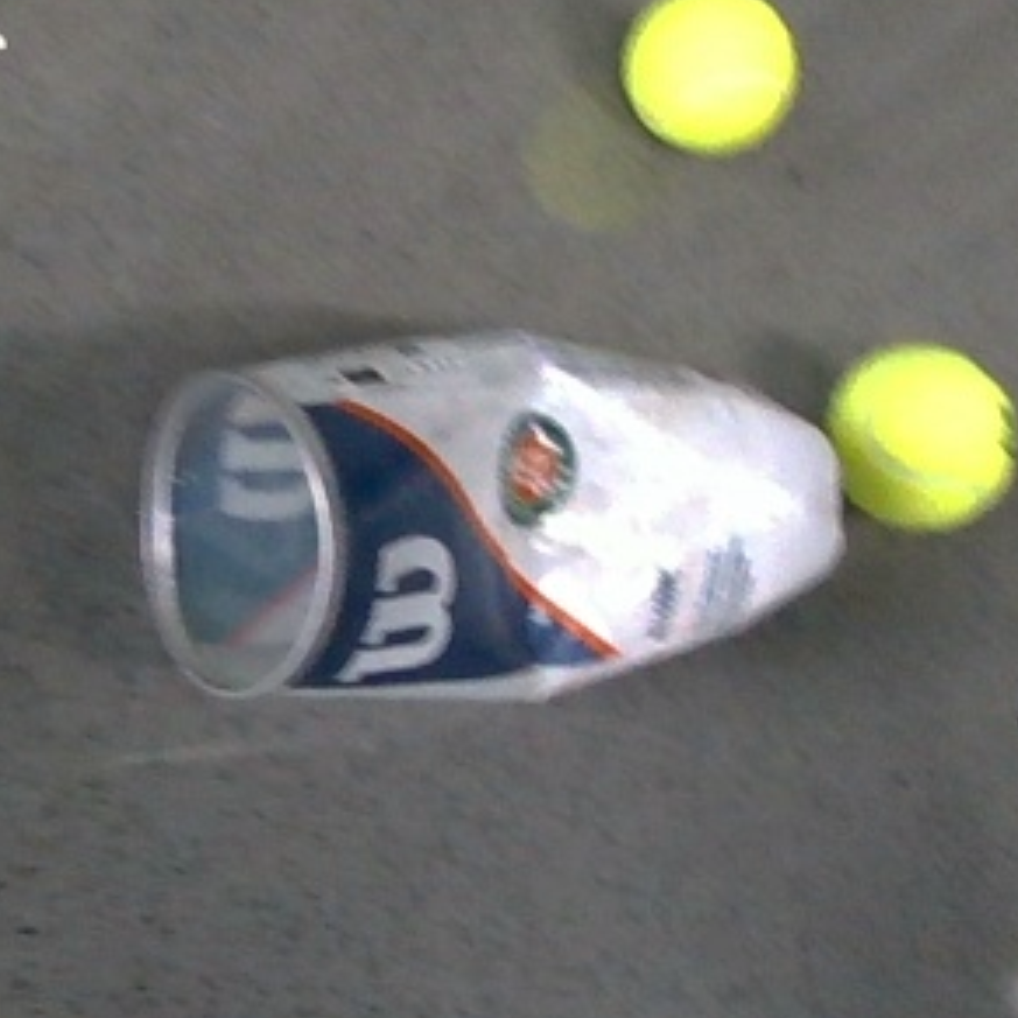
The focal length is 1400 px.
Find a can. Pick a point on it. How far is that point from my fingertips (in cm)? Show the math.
Where the fingertips would meet: at (435, 657), depth ≈ 10.2 cm
Can: at (498, 515), depth ≈ 34.5 cm
Forward = object depth − fingertip depth = 34.5 − 10.2 = 24.3 cm
Right of the fingertips ≈ 3.7 cm
Down from the fingertips ≈ 1.6 cm
Straight-line distance = √(forward² + right² + down²) = √(24.3² + 3.7² + 1.6²) = 24.6 cm
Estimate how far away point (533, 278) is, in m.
0.506
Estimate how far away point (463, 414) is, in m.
0.349
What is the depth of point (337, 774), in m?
0.364
